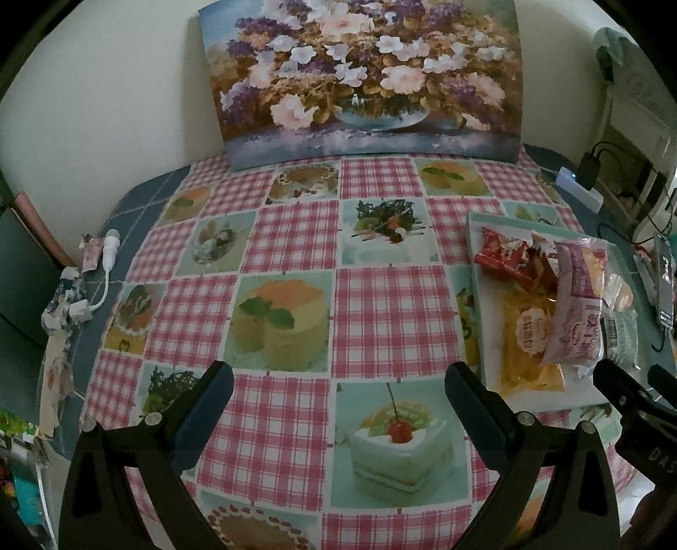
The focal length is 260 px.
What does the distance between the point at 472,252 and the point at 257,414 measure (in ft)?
0.875

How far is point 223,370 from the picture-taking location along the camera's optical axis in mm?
96

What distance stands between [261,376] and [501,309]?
0.250 m

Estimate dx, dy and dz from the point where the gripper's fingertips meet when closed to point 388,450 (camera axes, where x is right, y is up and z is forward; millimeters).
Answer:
(43, -97, 51)

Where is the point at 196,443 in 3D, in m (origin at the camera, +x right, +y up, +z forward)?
(-0.047, -0.052, 0.067)

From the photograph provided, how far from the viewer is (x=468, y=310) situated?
241 millimetres

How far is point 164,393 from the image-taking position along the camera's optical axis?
229 millimetres

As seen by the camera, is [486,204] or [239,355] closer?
[239,355]

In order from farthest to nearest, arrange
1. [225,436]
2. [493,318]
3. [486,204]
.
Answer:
[486,204] → [493,318] → [225,436]

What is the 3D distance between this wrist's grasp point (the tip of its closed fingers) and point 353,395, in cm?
10.2

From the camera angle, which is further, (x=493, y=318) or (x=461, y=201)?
(x=461, y=201)

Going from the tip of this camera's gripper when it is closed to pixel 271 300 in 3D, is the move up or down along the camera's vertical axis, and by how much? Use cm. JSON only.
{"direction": "up", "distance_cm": 2.4}

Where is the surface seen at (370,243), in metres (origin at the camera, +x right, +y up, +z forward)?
(0.040, 0.055, 0.305)

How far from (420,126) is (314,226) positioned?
27.4 cm

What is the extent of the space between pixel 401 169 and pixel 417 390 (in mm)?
341

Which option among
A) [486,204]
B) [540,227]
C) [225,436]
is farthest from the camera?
[486,204]

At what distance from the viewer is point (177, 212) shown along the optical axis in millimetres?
418

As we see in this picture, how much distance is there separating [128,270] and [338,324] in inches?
15.44

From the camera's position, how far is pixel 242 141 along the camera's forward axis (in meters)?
0.416

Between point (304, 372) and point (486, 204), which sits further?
point (486, 204)

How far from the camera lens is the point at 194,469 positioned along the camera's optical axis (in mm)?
177

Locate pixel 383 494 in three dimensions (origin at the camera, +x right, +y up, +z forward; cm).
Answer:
(3.8, -16.3, 15.8)

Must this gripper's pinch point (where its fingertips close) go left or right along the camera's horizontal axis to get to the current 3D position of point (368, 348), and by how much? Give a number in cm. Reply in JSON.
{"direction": "right", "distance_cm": 2.9}

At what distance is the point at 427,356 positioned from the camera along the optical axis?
0.732ft

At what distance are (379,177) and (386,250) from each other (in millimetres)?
155

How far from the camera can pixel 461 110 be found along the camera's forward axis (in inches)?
13.32

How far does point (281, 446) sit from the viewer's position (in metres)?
0.192
